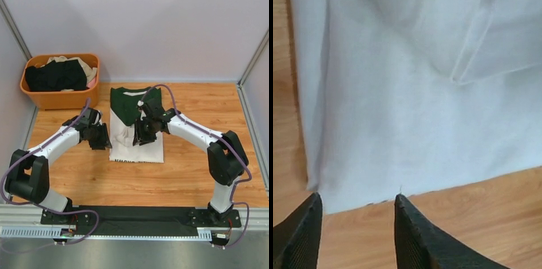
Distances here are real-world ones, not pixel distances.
Measure the point at column 516, row 245 to the point at column 512, row 193, straight line. 3.1 inches
How much farther into the scene does the point at column 362, row 89 lie than the point at column 397, row 6? 1.0 inches
For this image, determine the depth of the folded t-shirt at column 425, row 75. 7.3 inches
